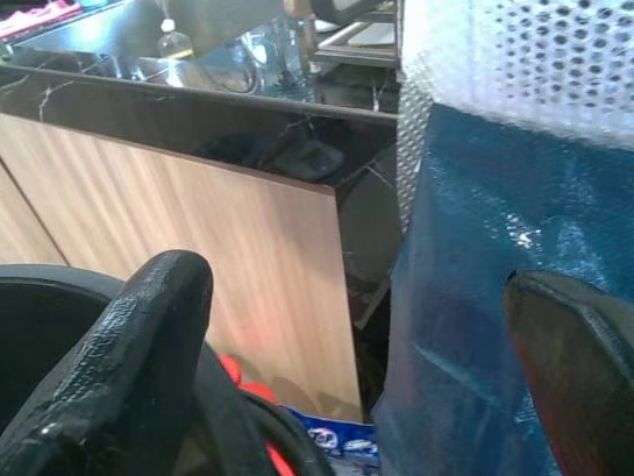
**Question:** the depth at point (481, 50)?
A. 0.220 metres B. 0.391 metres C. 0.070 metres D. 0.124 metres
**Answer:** A. 0.220 metres

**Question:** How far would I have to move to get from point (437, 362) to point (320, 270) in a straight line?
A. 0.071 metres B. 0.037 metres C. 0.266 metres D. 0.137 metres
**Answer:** C. 0.266 metres

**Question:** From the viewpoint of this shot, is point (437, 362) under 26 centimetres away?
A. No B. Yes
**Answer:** A. No

